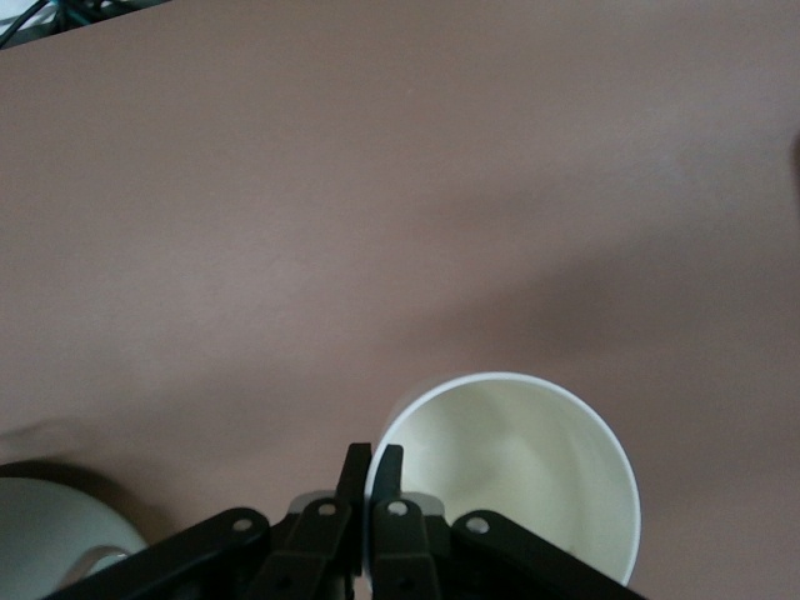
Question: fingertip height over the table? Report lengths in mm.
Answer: 241 mm.

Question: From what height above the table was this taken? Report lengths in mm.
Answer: 397 mm.

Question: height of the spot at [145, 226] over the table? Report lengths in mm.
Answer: 0 mm.

